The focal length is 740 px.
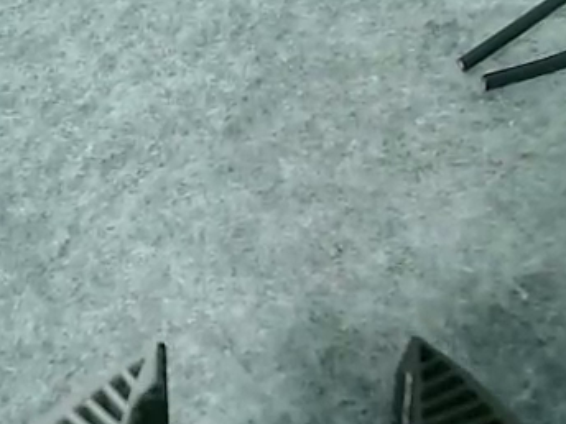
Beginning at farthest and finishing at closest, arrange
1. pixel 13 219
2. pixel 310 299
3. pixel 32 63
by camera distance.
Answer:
pixel 32 63
pixel 13 219
pixel 310 299

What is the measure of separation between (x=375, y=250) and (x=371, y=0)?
82mm

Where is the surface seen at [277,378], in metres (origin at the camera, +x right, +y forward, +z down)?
(-0.001, 0.178, 0.040)

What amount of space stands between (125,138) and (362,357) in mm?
98

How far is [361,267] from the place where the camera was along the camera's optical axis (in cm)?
18.7

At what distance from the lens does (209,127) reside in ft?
0.711

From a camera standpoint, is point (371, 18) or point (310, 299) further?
point (371, 18)

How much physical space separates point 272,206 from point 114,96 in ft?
0.223

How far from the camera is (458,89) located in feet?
0.671

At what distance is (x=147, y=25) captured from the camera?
0.791 ft

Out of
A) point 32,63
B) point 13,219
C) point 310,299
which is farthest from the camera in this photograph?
point 32,63

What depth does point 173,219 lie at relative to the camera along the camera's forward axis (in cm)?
20.5

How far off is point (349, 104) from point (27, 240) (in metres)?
0.101

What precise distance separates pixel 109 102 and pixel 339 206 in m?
0.083

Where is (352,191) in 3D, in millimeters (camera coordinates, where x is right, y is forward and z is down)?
(18, 197, -5)

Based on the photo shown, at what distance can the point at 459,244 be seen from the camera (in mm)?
184

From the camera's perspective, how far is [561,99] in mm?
196

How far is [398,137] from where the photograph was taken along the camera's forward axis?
202mm

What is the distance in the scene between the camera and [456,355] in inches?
6.77

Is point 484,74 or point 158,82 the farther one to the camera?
point 158,82

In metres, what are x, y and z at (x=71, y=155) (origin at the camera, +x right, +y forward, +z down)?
(-0.064, 0.223, -0.017)

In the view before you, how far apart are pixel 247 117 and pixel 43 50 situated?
0.266 ft
